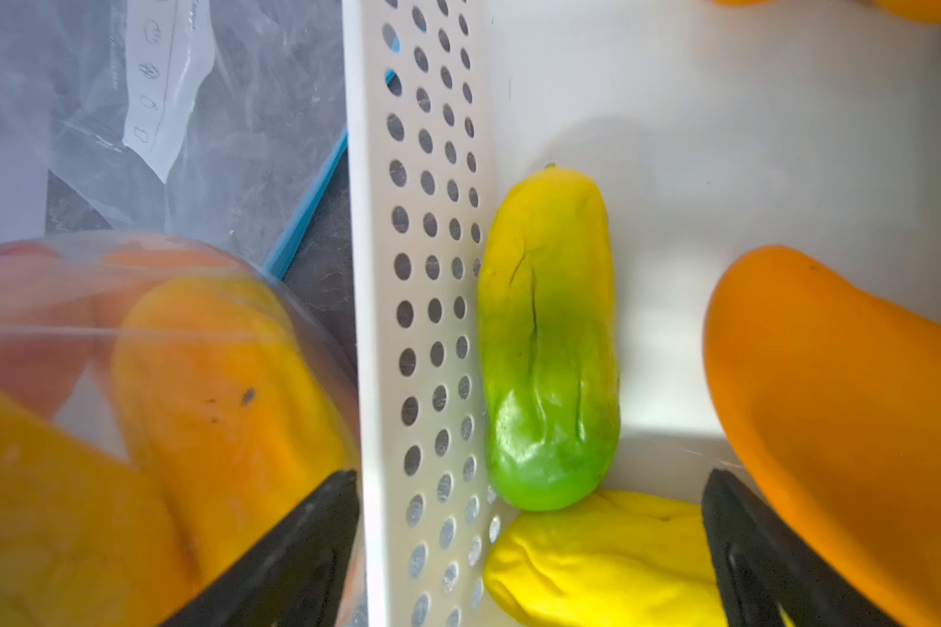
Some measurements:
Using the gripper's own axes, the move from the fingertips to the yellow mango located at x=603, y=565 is 2.5 cm to the right, 5.1 cm down and 1.5 cm forward.
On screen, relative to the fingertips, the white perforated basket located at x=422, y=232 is higher.
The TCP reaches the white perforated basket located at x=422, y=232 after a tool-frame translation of 3.7 cm to the left, 3.7 cm up and 6.7 cm forward.
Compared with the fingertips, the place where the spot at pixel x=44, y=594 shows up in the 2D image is lower.
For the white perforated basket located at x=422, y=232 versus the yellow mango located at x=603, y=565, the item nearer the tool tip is the yellow mango.
